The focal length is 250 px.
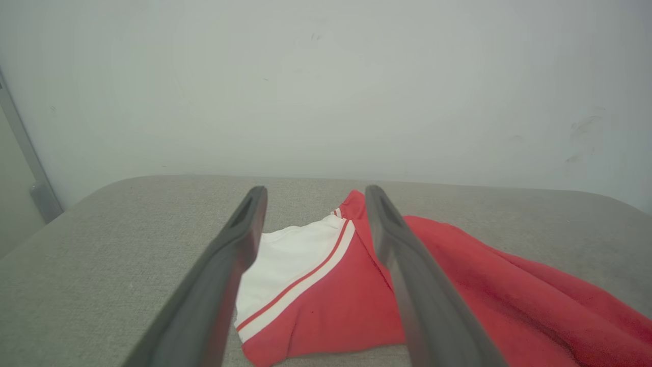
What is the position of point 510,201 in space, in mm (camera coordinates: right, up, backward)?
(336, -48, -443)

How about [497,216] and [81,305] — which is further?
[497,216]

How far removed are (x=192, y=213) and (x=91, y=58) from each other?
1.489ft

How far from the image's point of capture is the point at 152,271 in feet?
0.863

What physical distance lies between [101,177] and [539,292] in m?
0.879

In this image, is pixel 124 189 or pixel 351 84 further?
pixel 351 84

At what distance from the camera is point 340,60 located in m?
0.535

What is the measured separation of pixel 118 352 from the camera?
0.193 meters

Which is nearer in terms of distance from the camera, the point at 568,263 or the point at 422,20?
the point at 568,263

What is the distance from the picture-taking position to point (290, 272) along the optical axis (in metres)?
0.250

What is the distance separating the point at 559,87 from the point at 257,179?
739mm

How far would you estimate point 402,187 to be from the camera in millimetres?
468

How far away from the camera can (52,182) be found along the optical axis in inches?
24.97

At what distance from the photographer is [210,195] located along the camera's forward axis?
40.5 centimetres

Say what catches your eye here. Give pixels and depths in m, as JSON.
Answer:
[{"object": "garment", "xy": [315, 285], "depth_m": 0.227}]

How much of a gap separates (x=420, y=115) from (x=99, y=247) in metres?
0.630

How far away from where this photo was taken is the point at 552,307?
19.0 centimetres

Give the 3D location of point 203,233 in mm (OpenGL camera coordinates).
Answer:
(-155, -74, -319)
